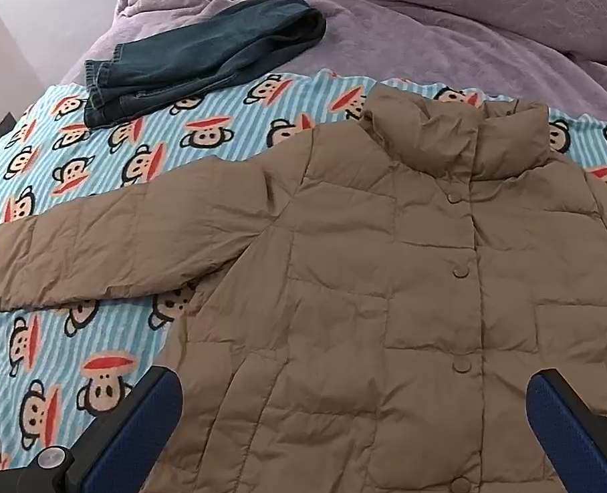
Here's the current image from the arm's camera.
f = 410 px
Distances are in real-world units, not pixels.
I'd like to know the distance between pixel [82, 17] and pixel [511, 109]. A rough figure will do. Tell me briefly.
Straight line: 1870 mm.

Compute the depth of pixel [547, 83] in camera coordinates. A rough figure will do. Tell me briefly.
574 mm from the camera.

What's the depth of pixel [499, 242] in this frame? A rough figure will do. Tell me briefly.
The depth is 405 mm.

Tell me the distance between the camera and pixel [287, 15]. A rough figure will do. Tell me briefly.
I'd say 657 mm.

Depth-wise, pixel [82, 17] or pixel [409, 401]: which comes first? Tell me briefly.
That would be pixel [409, 401].

